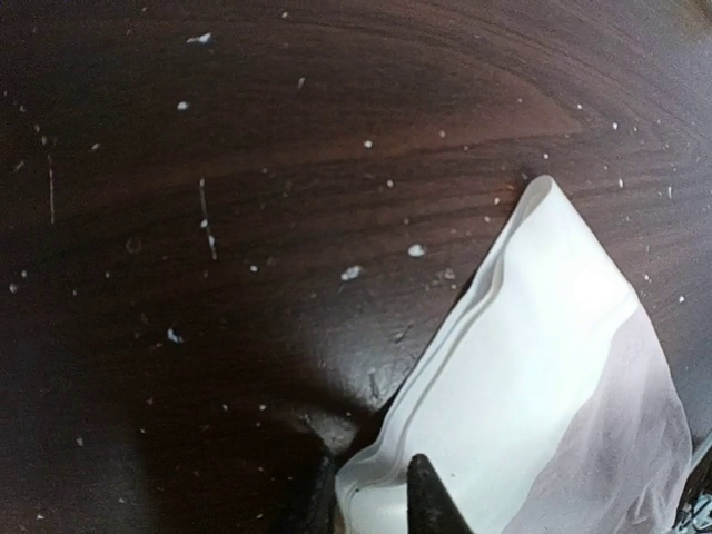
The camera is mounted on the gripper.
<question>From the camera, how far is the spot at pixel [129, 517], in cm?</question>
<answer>7.4 centimeters</answer>
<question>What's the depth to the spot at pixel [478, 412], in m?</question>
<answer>0.108 meters</answer>
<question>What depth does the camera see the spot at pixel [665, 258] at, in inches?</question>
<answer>6.2 inches</answer>
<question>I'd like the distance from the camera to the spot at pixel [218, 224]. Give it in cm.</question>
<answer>7.8 centimeters</answer>
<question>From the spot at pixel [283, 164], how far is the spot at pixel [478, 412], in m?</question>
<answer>0.090 meters</answer>
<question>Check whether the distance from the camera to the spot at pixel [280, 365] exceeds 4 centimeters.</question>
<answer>yes</answer>
